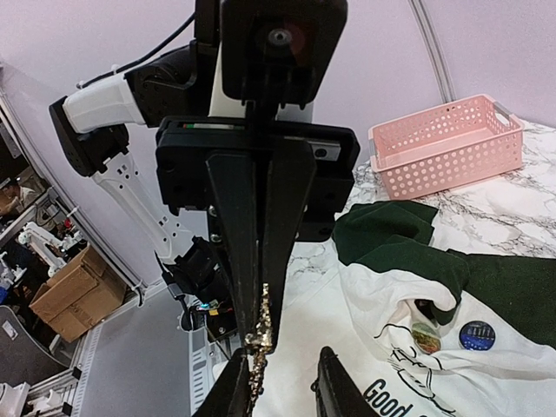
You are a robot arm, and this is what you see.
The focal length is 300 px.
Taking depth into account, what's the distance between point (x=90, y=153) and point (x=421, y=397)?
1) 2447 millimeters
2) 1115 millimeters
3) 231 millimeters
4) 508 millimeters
4
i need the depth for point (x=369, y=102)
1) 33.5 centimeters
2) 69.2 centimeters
2
